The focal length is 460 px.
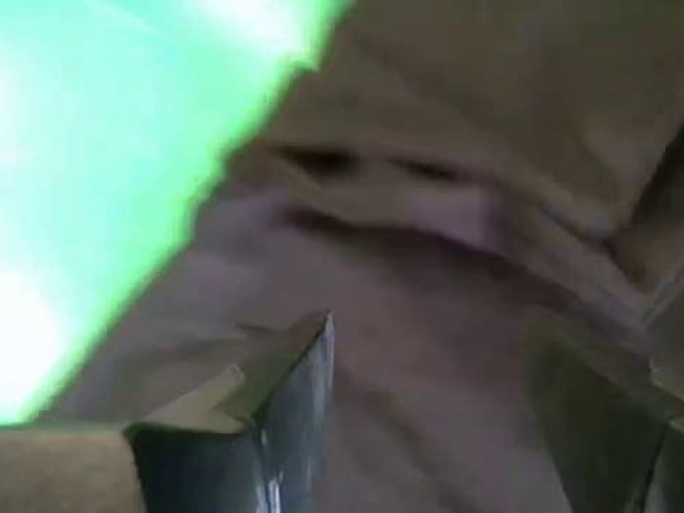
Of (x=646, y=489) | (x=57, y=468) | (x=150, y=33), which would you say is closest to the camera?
(x=57, y=468)

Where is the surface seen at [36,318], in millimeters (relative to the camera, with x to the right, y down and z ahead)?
(-119, 24, 189)

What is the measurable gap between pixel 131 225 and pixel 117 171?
2.5 centimetres

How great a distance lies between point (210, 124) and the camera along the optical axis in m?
0.187

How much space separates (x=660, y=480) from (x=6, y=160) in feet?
0.814

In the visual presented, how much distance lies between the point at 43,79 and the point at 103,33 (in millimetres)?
33

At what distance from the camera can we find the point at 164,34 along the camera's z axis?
7.88 inches

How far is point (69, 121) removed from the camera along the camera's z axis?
0.203 m

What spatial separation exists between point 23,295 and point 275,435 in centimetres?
17.2

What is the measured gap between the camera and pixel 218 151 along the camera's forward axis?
0.184 m

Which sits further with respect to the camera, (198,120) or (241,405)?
(198,120)

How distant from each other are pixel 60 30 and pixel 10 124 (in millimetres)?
47

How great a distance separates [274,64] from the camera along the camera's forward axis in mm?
185

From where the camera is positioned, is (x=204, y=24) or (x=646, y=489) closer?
(x=646, y=489)

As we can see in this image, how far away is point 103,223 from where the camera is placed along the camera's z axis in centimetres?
18.9

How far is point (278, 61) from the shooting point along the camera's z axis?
184 mm

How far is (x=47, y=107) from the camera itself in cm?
20.7

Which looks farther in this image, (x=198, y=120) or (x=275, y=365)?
(x=198, y=120)

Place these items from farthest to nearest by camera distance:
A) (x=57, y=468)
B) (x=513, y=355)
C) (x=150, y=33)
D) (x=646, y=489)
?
1. (x=150, y=33)
2. (x=513, y=355)
3. (x=646, y=489)
4. (x=57, y=468)

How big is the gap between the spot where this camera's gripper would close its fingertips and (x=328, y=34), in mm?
129

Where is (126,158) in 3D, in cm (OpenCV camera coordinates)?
(-8.7, -3.9, 19.3)

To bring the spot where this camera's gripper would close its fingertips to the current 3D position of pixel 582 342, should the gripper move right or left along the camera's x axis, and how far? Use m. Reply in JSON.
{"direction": "right", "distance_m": 0.024}

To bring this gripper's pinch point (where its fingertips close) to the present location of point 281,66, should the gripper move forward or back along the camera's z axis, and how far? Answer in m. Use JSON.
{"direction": "forward", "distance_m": 0.076}

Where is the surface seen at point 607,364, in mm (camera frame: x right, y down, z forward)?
(43, 17, 71)

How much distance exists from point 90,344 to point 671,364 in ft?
0.655

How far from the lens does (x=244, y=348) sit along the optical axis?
165mm

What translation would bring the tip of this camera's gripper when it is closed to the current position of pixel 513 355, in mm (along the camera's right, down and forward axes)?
(36, 13, 36)
